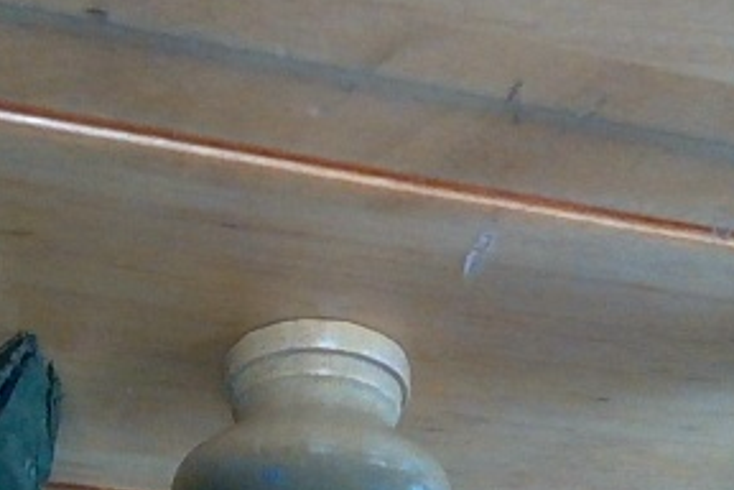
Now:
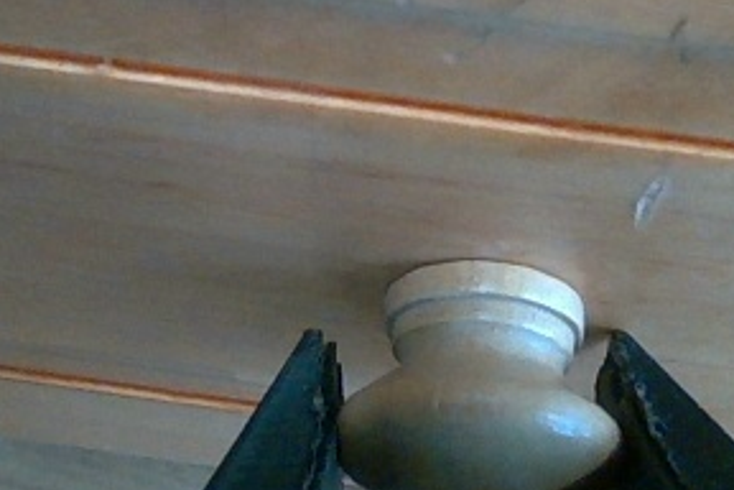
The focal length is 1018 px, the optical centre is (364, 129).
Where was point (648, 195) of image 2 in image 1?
moved
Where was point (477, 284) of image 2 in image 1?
moved
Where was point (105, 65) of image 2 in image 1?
moved
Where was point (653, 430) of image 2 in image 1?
on the gripper
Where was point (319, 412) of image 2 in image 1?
on the gripper
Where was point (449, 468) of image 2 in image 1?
moved
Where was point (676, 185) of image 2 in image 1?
moved
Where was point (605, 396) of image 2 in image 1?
on the gripper
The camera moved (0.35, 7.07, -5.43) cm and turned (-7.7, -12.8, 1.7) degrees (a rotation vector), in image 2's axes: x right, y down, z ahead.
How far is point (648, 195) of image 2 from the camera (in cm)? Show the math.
Match in image 1: it moved, so can't triangulate
Estimated depth ~ 8.0 cm
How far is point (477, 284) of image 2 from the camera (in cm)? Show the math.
Match in image 1: it moved, so can't triangulate
Estimated depth ~ 8.8 cm
